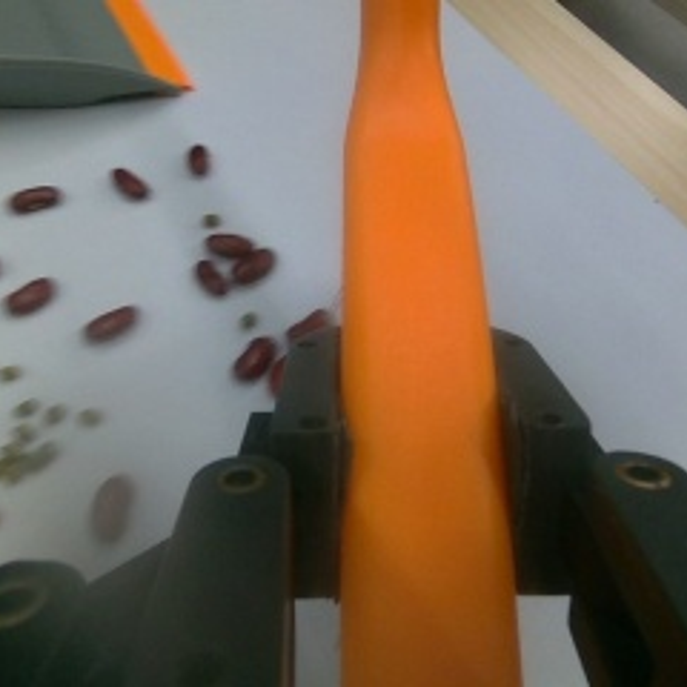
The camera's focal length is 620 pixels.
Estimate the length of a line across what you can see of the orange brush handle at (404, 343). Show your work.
Real size ≈ 2.1 cm
Edge pixels: (342, 343), (488, 343)
Size in the image = 488 - 342 = 146 px
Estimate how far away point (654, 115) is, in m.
0.32
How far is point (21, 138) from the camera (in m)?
0.22
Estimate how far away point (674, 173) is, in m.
0.29
